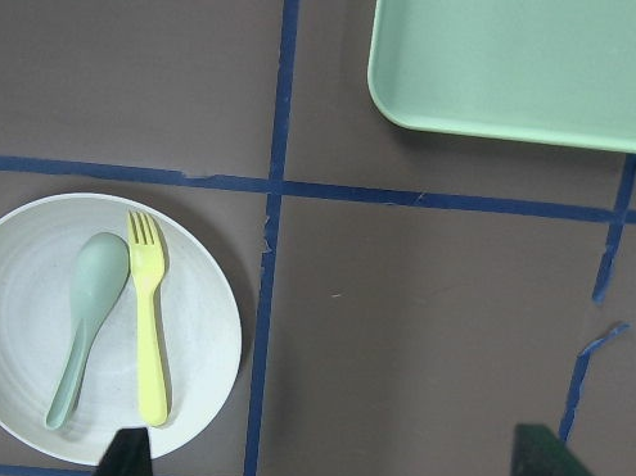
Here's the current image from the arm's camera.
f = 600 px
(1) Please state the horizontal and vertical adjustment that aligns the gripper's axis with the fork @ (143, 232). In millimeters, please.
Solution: You'd move 115 millimeters to the left and 29 millimeters up.
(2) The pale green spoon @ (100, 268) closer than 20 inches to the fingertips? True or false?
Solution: true
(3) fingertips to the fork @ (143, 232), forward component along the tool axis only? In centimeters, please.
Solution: About 25.7 centimeters.
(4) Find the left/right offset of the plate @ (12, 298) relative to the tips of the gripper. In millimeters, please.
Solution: Around 210 millimeters to the left.
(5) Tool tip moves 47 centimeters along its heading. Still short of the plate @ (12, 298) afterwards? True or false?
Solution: false
